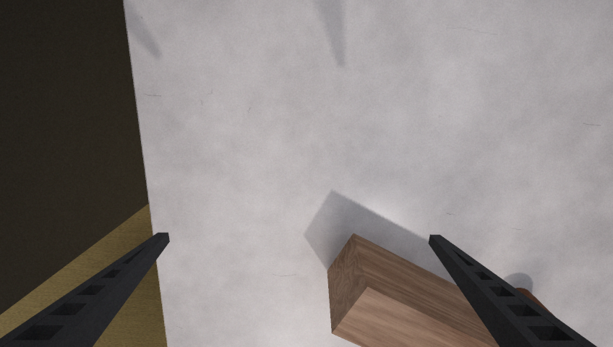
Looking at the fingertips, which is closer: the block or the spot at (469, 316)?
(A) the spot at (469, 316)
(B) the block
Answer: B
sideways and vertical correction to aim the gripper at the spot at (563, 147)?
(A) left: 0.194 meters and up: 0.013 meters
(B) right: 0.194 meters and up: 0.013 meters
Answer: B
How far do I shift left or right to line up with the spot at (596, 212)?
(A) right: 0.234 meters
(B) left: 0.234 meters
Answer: A
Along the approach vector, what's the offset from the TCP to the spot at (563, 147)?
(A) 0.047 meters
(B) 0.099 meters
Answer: B
